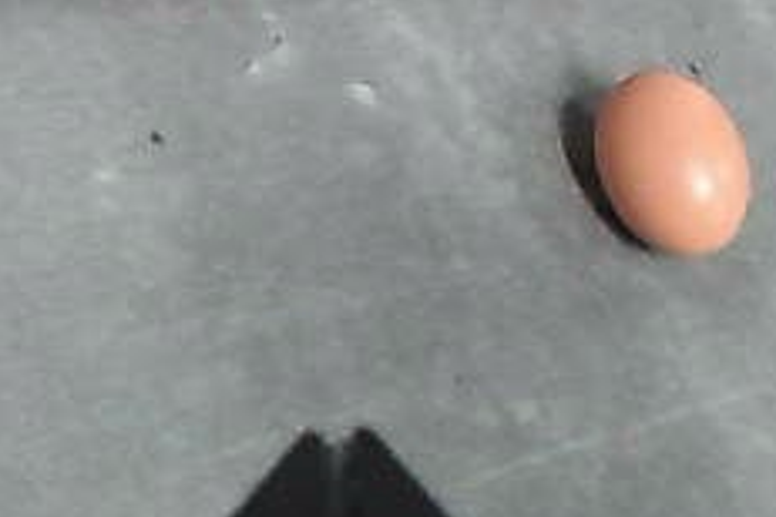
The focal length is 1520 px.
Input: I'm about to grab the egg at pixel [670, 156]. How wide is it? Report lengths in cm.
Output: 4.7 cm.
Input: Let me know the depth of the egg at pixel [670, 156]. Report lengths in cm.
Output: 46.2 cm.
